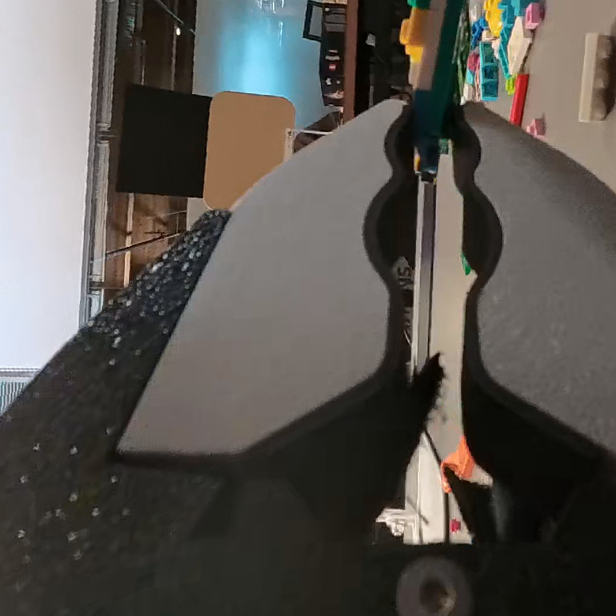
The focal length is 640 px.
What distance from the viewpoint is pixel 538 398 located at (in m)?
0.070

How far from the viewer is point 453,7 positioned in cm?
11.0

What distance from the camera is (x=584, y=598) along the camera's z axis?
0.053 m

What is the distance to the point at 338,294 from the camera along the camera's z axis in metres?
0.084

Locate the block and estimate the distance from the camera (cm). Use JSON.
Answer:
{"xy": [440, 45], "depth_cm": 11.2}

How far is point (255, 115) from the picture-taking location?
1783mm

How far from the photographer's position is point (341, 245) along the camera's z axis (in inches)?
3.55

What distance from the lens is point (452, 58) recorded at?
113 mm
